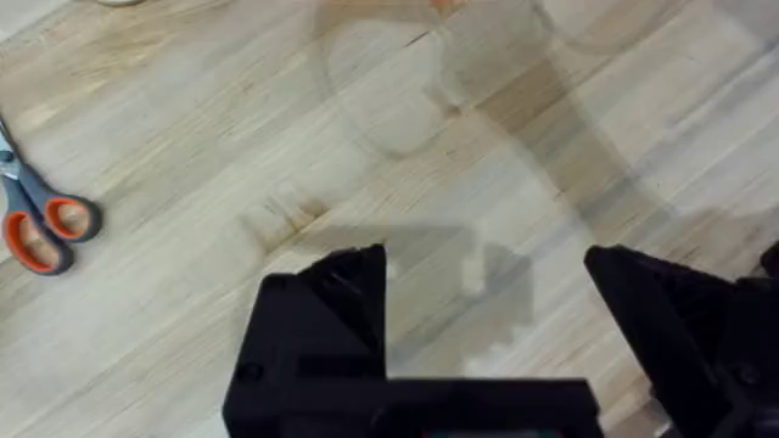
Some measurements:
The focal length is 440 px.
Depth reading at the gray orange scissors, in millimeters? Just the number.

404

